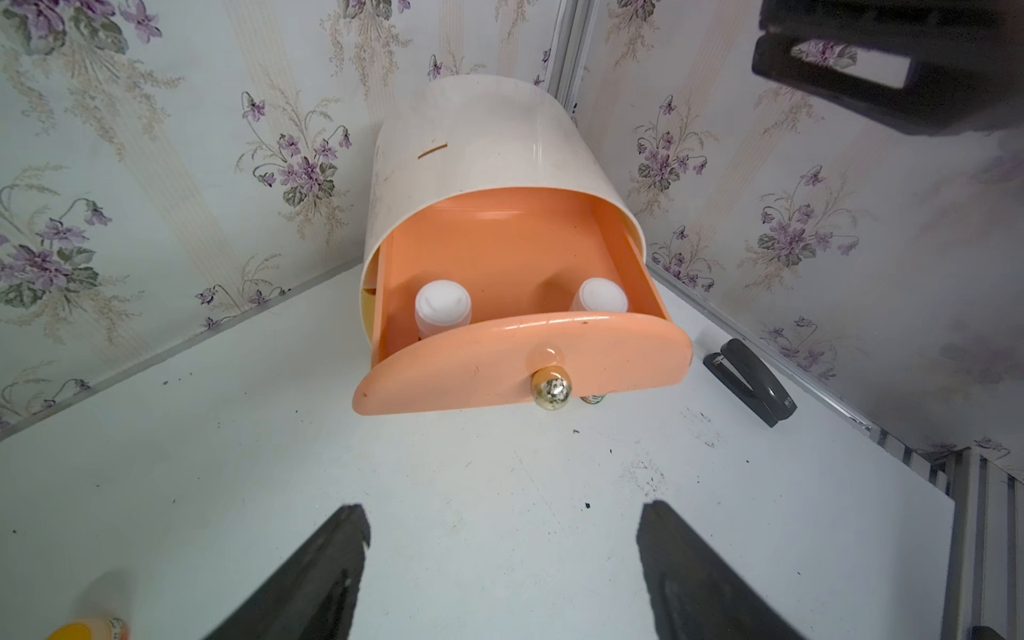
Tell me the width of the knob seen at <550, 388> in the real world.
Answer: ~0.021 meters
Of the knob seen at <550, 388> and the black stapler seen at <748, 380>, which is a longer way from the camera?
Answer: the black stapler
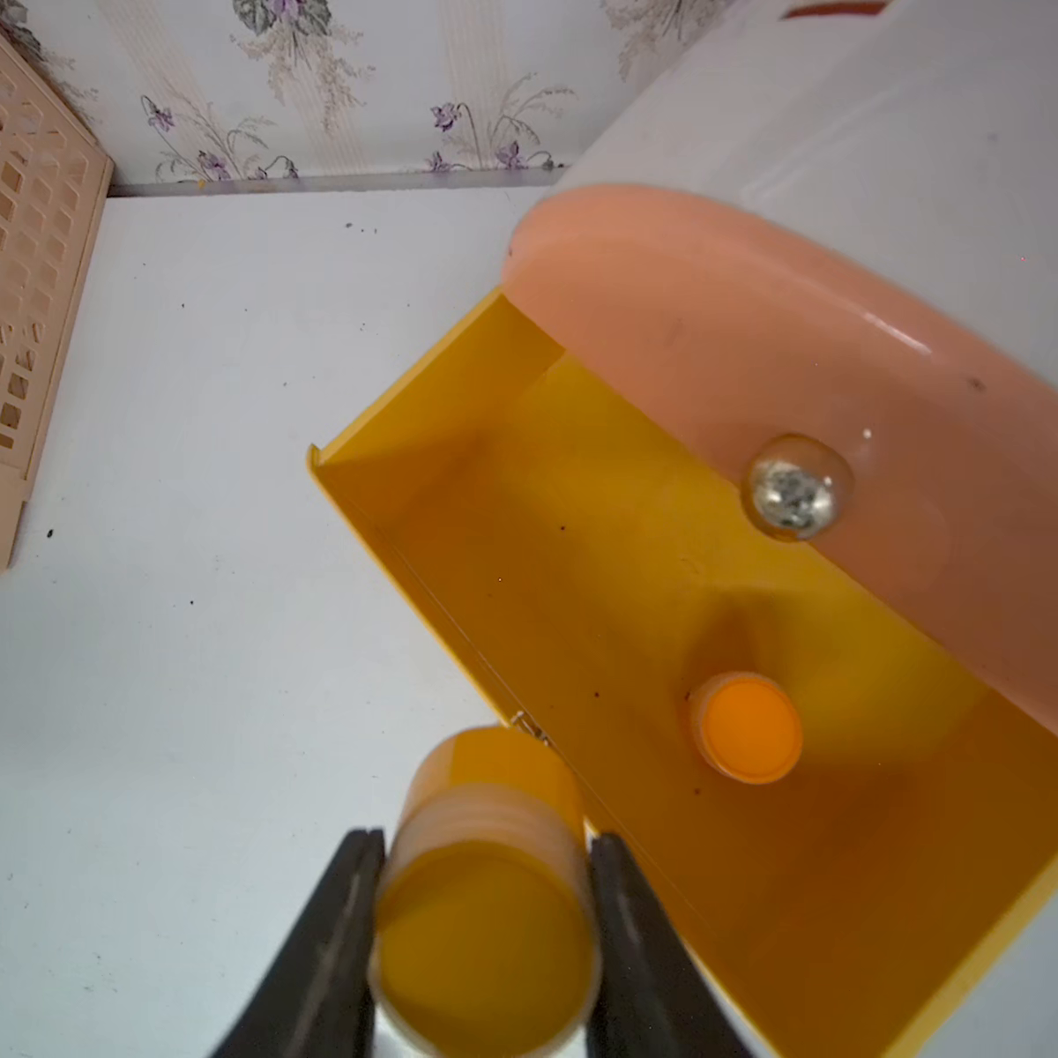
Tell me the width of the orange lid seen at <746, 729> in the real world.
Answer: ~0.035 meters
Of the orange lid seen at <746, 729> and the cabinet seen at <994, 137>, which is a longer way from the camera?
Answer: the orange lid
